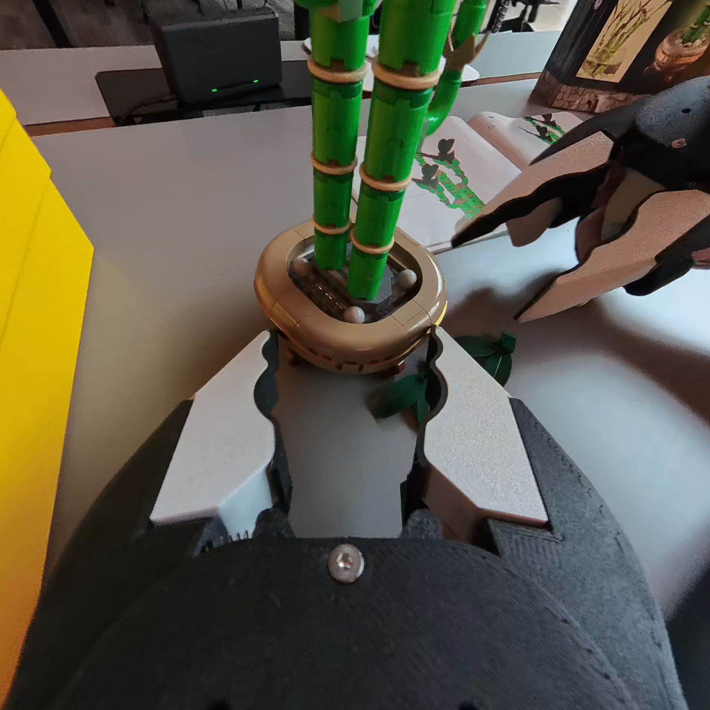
Operator: What depth does the camera see the surface at column 533, row 473 at?
Robot: Somewhere near 6.8 cm.
Operator: Ranking the surface at column 181, row 275 and the surface at column 680, row 78 by distance from the camera, which comes out farther?
Robot: The surface at column 680, row 78 is the farther one.
Operator: So how far away from us is the surface at column 374, row 3 in this picture?
Robot: 7.3 cm, roughly.
Operator: The surface at column 412, row 395 or the surface at column 50, row 24: which one is farther away from the camera?
Robot: The surface at column 50, row 24 lies farther out.
Operator: Let me know the depth of the surface at column 450, row 537.
Robot: Around 7.0 cm.
